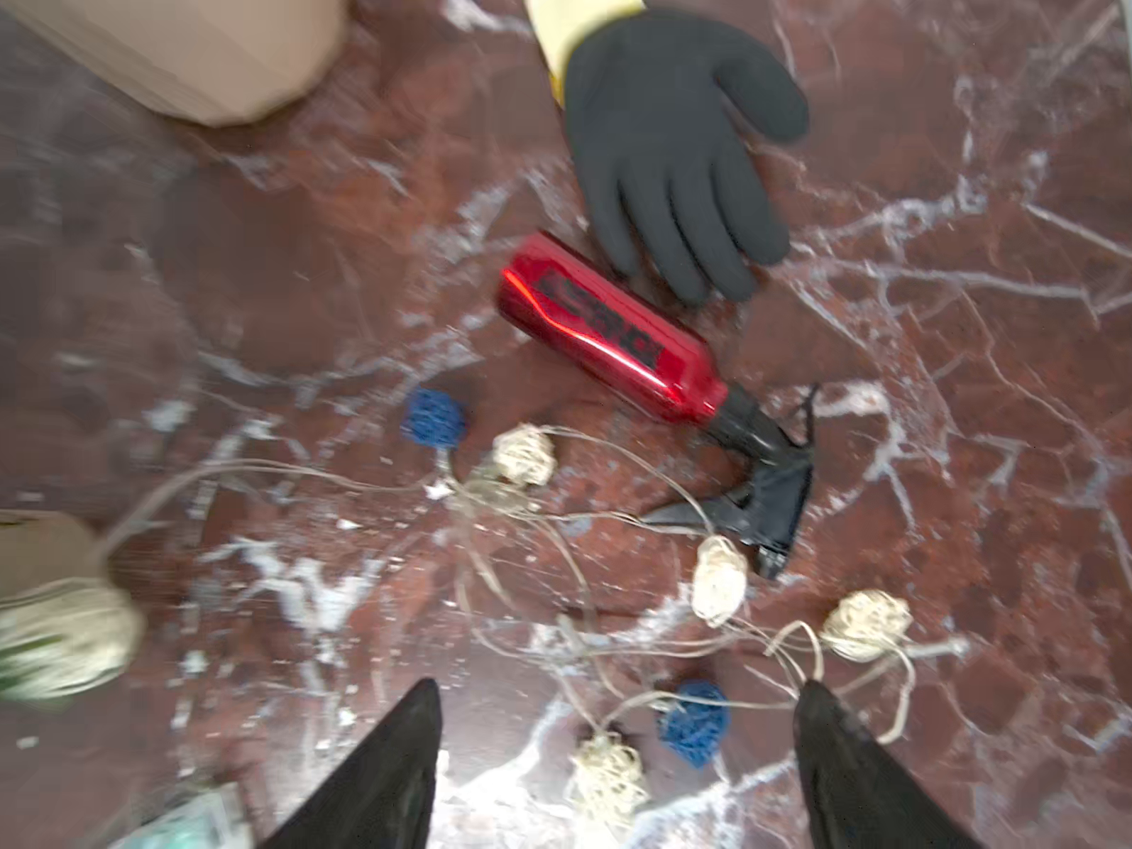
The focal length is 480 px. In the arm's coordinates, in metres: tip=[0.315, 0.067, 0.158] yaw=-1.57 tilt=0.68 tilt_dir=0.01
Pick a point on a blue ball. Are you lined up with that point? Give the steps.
Blue ball: pixel (433, 424)
Spot straight below the gripper: (619, 601)
Offset right in the picture ≈ -0.093 m
Offset up in the picture ≈ 0.081 m
Picture right, in the arm's axes = (cos(yaw), sin(yaw)) = (cos(-1.57), sin(-1.57)) = (0.001, -1.000)
Picture up, in the arm's axes = (-sin(yaw), cos(yaw)) = (1.000, 0.001)
Move = offset right × picture right + offset up × picture up = -0.093 × (0.001, -1.000) + 0.081 × (1.000, 0.001) = (0.081, 0.093) m
New position = tip + move = (0.315, 0.067) + (0.081, 0.093) = (0.396, 0.160) m
Distance to move = √(0.081² + 0.093²) = 0.123 m
Lined up (within 0.02 m)? 0.123 ≥ 0.02, so no
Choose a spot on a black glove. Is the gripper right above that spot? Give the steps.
Black glove: pixel (660, 155)
Spot straight below the gripper: (619, 601)
Offset right in the picture ≈ 0.021 m
Offset up in the picture ≈ 0.220 m
Picture right, in the arm's axes = (cos(yaw), sin(yaw)) = (cos(-1.57), sin(-1.57)) = (0.001, -1.000)
Picture up, in the arm's axes = (-sin(yaw), cos(yaw)) = (1.000, 0.001)
Move = offset right × picture right + offset up × picture up = 0.021 × (0.001, -1.000) + 0.220 × (1.000, 0.001) = (0.220, -0.021) m
New position = tip + move = (0.315, 0.067) + (0.220, -0.021) = (0.535, 0.046) m
Distance to move = √(0.220² + (-0.021)²) = 0.221 m
Lined up (within 0.02 m)? 0.221 ≥ 0.02, so no
